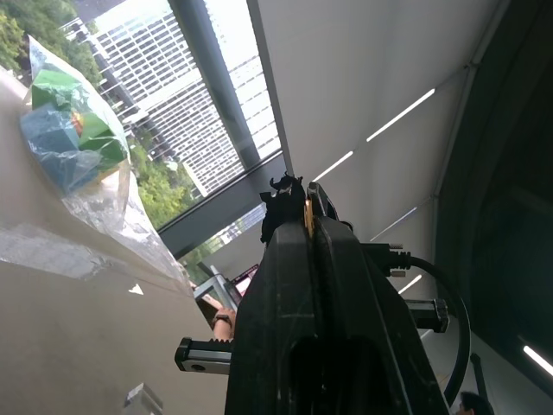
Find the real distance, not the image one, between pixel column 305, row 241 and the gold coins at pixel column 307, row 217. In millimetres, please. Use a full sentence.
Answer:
Measured point to point, pixel column 305, row 241 and the gold coins at pixel column 307, row 217 are 15 mm apart.
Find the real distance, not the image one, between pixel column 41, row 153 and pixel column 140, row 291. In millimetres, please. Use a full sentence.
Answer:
Measured point to point, pixel column 41, row 153 and pixel column 140, row 291 are 226 mm apart.
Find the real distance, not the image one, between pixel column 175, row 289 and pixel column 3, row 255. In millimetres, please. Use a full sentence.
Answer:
Measured point to point, pixel column 175, row 289 and pixel column 3, row 255 are 399 mm apart.
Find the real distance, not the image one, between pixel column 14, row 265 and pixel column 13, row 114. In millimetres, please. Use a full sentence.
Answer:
Measured point to point, pixel column 14, row 265 and pixel column 13, row 114 are 310 mm apart.
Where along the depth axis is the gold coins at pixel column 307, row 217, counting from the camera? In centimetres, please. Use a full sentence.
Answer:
The estimated depth of the gold coins at pixel column 307, row 217 from the camera is 9.4 cm.
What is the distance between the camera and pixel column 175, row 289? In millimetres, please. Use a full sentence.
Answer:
Seen from the camera, pixel column 175, row 289 lies at a depth of 648 mm.
